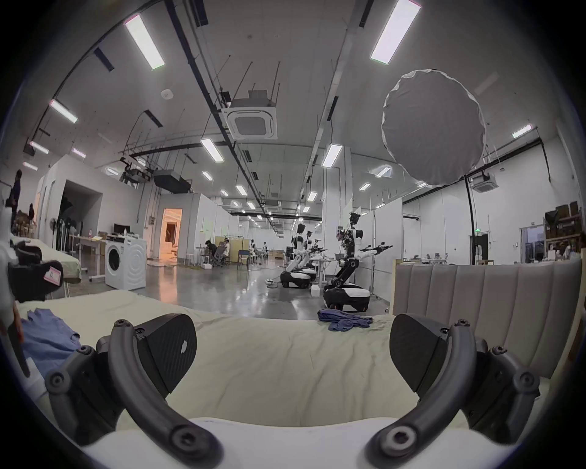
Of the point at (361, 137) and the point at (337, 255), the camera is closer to the point at (337, 255).
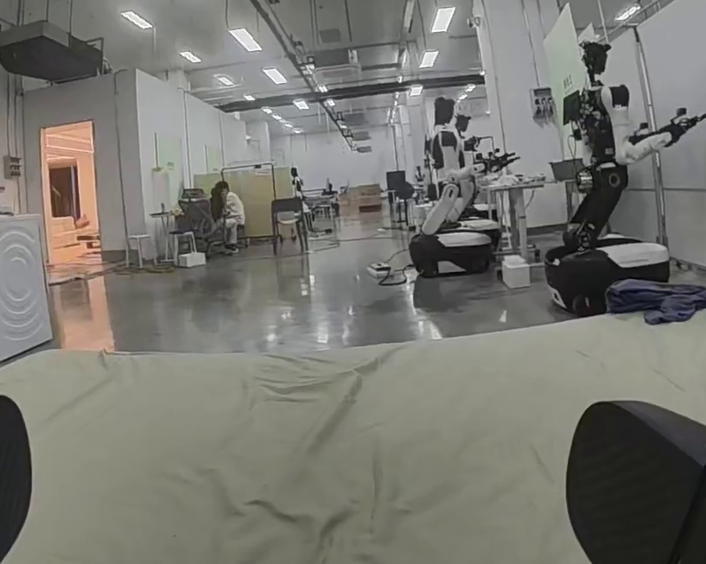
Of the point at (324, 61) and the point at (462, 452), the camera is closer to the point at (462, 452).
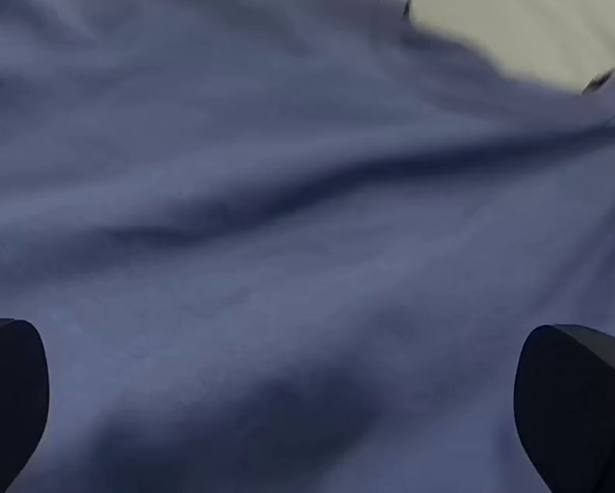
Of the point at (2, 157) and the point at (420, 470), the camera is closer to the point at (420, 470).
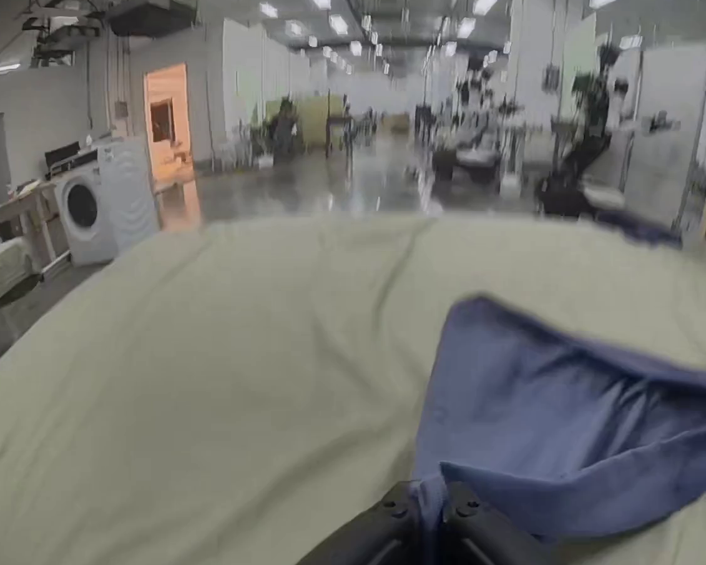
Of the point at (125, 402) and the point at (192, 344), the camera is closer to the point at (125, 402).
